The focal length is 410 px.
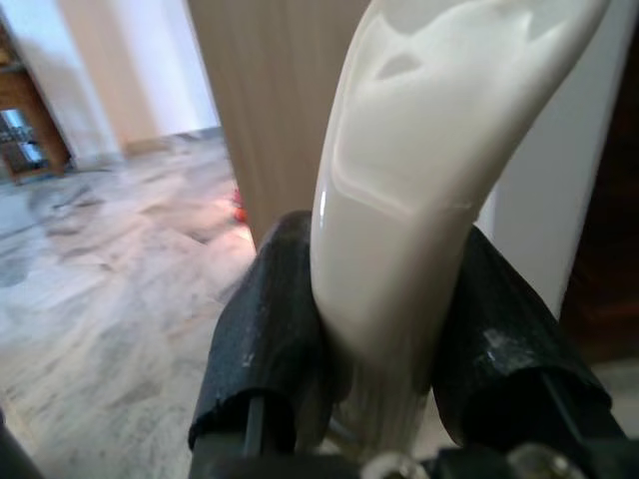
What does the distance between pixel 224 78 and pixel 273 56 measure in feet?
0.398

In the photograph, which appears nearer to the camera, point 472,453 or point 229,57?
point 472,453

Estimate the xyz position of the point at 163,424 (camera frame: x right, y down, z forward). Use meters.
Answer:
(-0.384, 0.463, 0.980)

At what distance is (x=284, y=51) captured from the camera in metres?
0.898

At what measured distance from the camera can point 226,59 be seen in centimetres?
89.9

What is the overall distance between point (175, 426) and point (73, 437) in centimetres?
25.4

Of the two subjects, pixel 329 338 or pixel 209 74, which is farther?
pixel 209 74

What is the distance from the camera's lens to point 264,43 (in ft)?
2.915

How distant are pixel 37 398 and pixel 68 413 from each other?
13.8cm

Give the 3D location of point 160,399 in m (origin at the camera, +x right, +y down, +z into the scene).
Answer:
(-0.418, 0.430, 1.048)

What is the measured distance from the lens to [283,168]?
1031 mm

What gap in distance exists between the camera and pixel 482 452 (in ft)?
0.304

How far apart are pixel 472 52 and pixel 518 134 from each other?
0.020 m

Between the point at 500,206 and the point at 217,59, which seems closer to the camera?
the point at 500,206

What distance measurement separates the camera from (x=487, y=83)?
0.261ft

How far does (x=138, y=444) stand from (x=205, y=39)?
935 millimetres

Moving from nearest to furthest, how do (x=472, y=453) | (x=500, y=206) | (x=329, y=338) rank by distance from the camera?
(x=329, y=338), (x=472, y=453), (x=500, y=206)

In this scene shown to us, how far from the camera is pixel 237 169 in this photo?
1025mm

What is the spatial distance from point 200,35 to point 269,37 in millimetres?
149

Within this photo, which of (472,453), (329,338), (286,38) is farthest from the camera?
(286,38)

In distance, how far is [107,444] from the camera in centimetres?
95.5

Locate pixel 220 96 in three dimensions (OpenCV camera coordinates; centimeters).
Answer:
(-23.3, -31.8, 93.3)

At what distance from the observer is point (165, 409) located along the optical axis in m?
1.020
